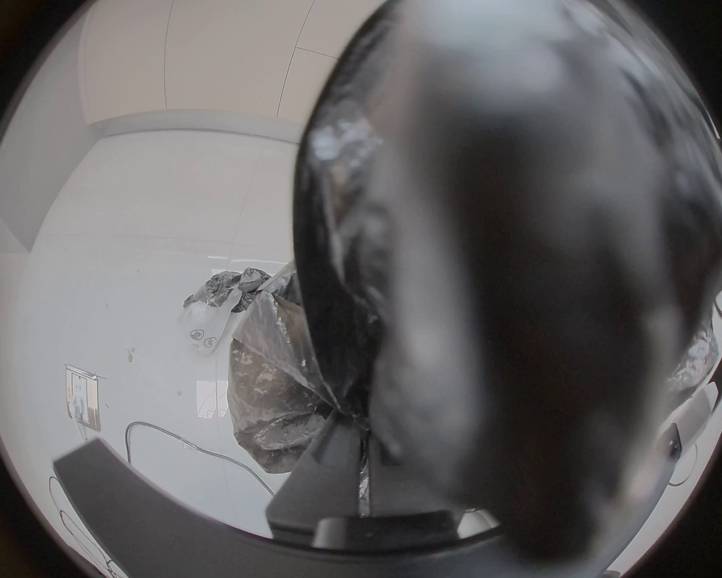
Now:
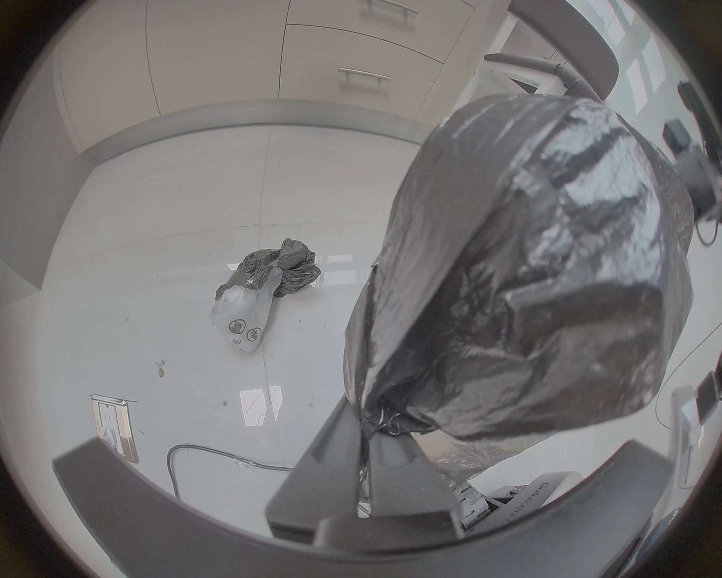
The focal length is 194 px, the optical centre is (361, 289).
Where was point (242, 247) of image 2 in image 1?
[215, 258]
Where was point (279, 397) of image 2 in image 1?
[224, 398]
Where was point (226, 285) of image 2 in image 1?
[194, 297]
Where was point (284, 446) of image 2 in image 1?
[223, 437]
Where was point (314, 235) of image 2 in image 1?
[277, 260]
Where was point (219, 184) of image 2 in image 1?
[205, 193]
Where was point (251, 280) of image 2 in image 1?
[212, 299]
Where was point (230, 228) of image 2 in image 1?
[207, 240]
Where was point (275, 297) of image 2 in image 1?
[233, 312]
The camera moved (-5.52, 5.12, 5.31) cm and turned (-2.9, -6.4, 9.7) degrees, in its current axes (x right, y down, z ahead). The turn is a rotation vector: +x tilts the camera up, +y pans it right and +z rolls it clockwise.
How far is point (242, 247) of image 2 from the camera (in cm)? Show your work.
Same point in image 1: (215, 258)
Lens distortion: too large to triangulate
Estimated depth: about 33.3 cm
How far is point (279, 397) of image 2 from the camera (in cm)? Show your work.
Same point in image 1: (224, 398)
Lens distortion: too large to triangulate
Estimated depth: about 26.5 cm
